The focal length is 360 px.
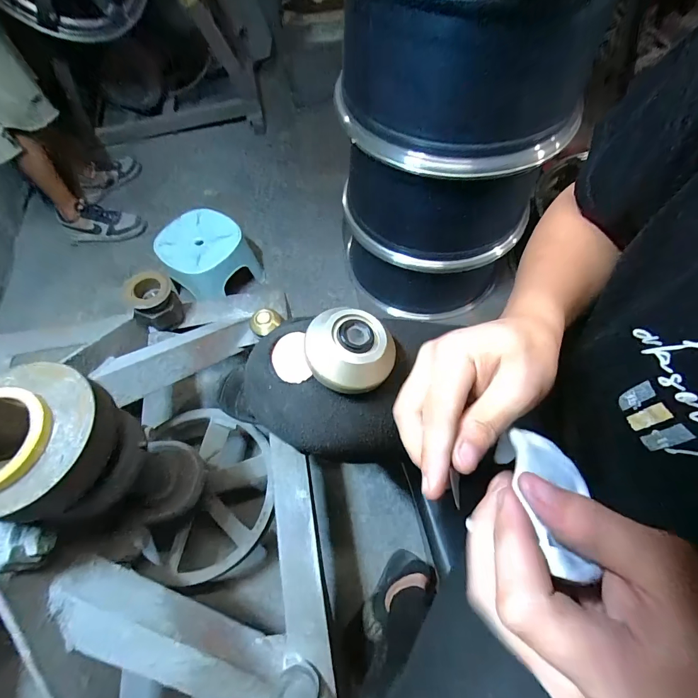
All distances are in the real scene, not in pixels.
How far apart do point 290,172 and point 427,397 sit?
132.5 cm

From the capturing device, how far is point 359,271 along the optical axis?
1.11 meters

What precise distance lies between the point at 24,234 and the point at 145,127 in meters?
0.60

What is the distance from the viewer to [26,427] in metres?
0.33

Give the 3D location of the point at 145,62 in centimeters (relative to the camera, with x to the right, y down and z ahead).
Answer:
(-67.4, -95.0, 118.9)

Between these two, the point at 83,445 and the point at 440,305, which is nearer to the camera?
the point at 83,445

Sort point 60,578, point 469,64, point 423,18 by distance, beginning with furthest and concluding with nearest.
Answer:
point 469,64, point 423,18, point 60,578

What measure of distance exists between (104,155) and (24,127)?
360 millimetres

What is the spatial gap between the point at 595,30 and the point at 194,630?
1015mm

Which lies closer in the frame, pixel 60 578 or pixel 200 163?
pixel 60 578

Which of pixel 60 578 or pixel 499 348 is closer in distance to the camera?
pixel 499 348

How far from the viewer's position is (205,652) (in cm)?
46.2

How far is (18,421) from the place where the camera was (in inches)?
12.72

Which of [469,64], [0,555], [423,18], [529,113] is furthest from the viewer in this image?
[529,113]

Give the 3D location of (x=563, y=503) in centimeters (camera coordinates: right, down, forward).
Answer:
(8.9, 6.5, 14.9)

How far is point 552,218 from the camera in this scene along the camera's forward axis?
1.161 ft

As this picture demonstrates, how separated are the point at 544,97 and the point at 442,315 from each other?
56.7 centimetres

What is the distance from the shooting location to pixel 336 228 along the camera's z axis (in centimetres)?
116.6

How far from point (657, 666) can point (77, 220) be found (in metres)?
1.47

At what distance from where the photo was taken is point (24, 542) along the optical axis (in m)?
0.37

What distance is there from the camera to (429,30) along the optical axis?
1.645 ft

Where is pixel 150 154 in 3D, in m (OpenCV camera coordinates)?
(-0.704, -0.688, 1.269)

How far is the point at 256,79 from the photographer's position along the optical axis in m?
1.30
